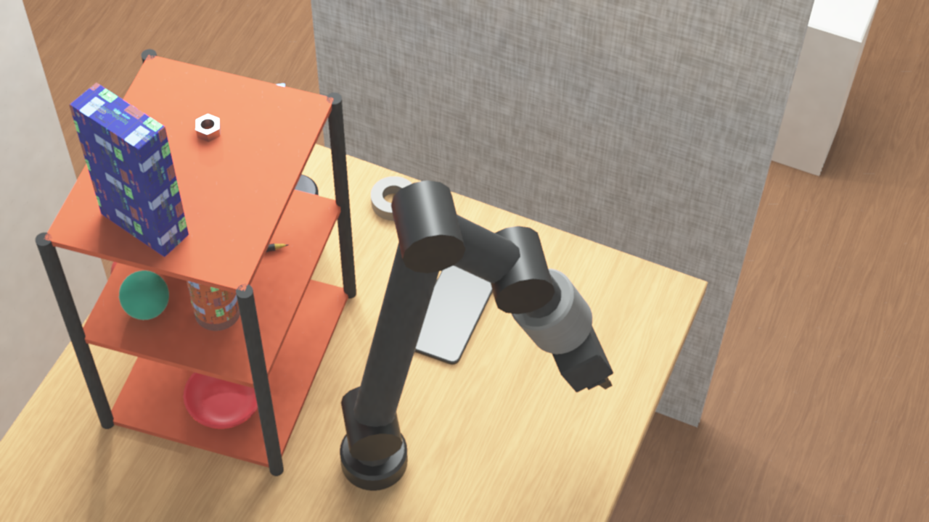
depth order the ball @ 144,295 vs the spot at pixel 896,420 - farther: the spot at pixel 896,420
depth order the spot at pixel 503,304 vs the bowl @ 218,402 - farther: the bowl @ 218,402
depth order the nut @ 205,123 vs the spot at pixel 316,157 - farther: the spot at pixel 316,157
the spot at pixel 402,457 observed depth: 1.9 meters
